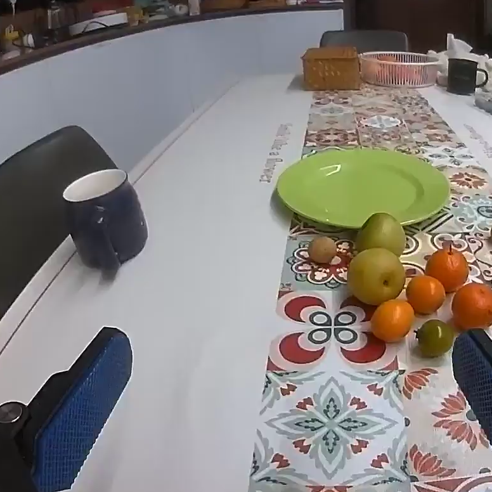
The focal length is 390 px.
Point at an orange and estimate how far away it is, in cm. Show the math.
Pixel: (392, 317)
Edges: (392, 300), (392, 342)
Size in the image = 342 - 300 = 42 px
True size ≈ 3.2 cm
Depth = focal length × true size / size in the image = 390 × 3.2 / 42 = 29.7 cm
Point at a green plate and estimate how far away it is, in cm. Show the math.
Pixel: (340, 188)
Edges: (276, 188), (449, 188)
Size in the image = 449 - 276 = 173 px
True size ≈ 21.9 cm
Depth = focal length × true size / size in the image = 390 × 21.9 / 173 = 49.4 cm
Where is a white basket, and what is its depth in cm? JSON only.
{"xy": [382, 68], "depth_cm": 104.5}
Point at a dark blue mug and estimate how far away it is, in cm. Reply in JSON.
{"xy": [107, 226], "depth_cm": 36.8}
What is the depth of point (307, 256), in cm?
40.0
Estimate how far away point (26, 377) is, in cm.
26.7
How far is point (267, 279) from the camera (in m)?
0.373
